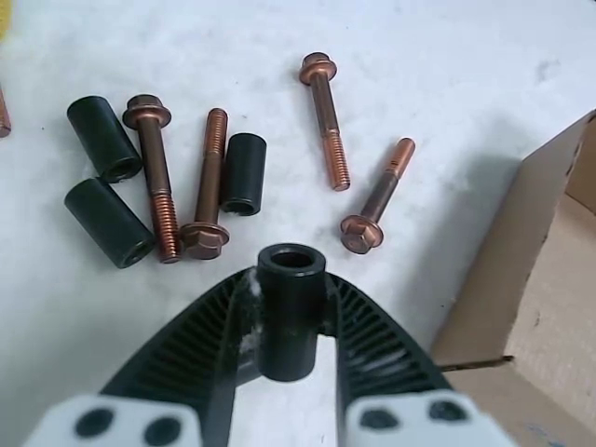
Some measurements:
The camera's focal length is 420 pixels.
Between the surface at <456, 18> and the black cylindrical sleeve seen at <291, 312>, the one more in the foreground is the black cylindrical sleeve seen at <291, 312>.
From the viewpoint of this photo, the surface at <54, 169> is 7 inches away.
The depth of the surface at <289, 177> is 8 inches.
